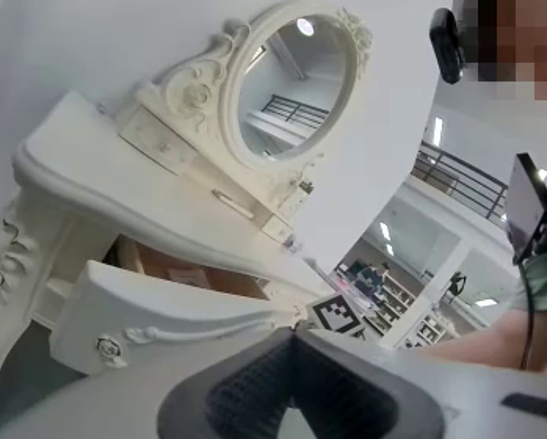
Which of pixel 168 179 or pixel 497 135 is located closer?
pixel 168 179

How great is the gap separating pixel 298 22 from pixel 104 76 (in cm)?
59.0

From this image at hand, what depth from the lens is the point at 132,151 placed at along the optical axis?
1.390ft

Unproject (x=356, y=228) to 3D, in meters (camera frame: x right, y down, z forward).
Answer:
(0.699, 0.075, 1.920)

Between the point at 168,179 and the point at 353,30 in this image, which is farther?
the point at 353,30

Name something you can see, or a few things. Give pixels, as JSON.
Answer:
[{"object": "oval white-framed mirror", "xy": [293, 91]}]

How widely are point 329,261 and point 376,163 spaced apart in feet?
2.949

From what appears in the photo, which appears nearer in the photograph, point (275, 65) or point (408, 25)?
point (275, 65)

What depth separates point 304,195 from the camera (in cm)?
92.9

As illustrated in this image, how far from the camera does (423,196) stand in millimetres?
3507

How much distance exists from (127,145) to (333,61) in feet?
2.588

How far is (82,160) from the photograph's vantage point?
8.82 inches

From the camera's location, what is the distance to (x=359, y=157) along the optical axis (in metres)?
1.286

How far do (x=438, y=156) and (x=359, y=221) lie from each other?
3.416 m

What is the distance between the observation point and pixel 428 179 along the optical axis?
150.93 inches

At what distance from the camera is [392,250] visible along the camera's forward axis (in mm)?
5431

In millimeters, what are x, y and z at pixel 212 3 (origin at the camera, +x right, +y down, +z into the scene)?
(-164, -551, 470)

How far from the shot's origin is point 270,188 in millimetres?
936
